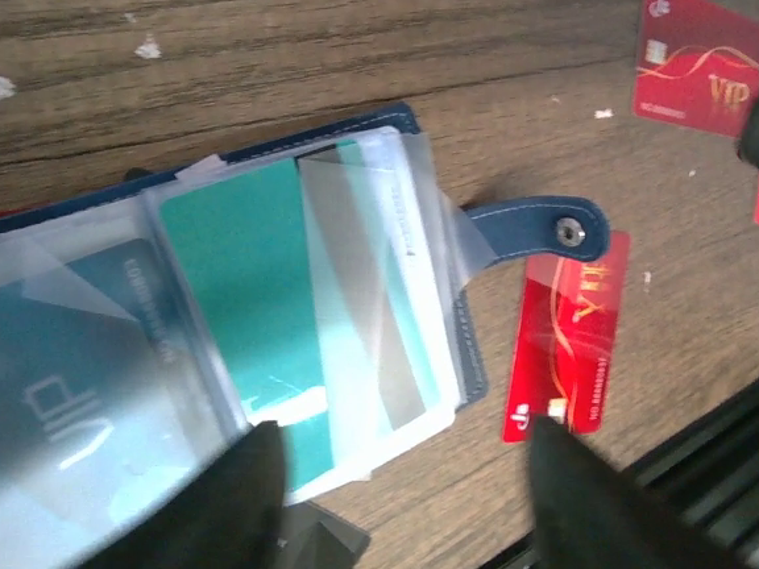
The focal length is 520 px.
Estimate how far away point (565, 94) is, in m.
0.19
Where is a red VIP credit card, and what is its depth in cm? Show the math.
Pixel: (699, 58)
Edge pixels: (684, 126), (712, 2)
Size in the image = sqrt((712 - 684)**2 + (126 - 2)**2) = 127 px
Real size ~ 5.4 cm
Distance = focal length * real size / size in the image = 520 * 5.4 / 127 = 22.1 cm
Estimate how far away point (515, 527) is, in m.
0.21
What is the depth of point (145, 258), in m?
0.12
